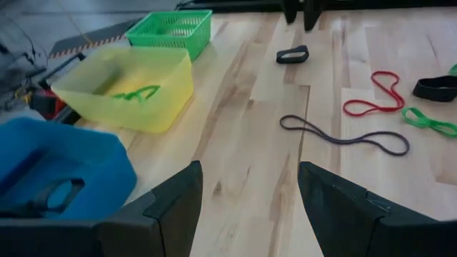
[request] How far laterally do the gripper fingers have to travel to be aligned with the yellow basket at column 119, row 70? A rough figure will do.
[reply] 22 cm left
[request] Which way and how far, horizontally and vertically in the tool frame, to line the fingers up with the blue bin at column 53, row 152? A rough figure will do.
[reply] 26 cm left, 9 cm down
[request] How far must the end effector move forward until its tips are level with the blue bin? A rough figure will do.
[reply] About 20 cm
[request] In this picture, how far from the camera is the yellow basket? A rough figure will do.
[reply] About 43 cm
